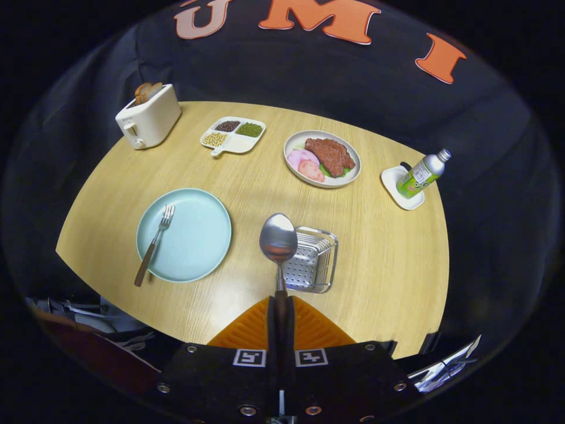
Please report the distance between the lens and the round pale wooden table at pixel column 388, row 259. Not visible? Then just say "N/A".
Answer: 35.5 cm
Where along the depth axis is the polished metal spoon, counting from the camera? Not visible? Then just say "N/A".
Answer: 18.7 cm
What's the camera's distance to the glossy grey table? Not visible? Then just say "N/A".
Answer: N/A
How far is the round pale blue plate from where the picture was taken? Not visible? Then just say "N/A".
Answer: 33.3 cm
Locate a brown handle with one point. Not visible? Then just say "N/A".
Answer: column 154, row 241
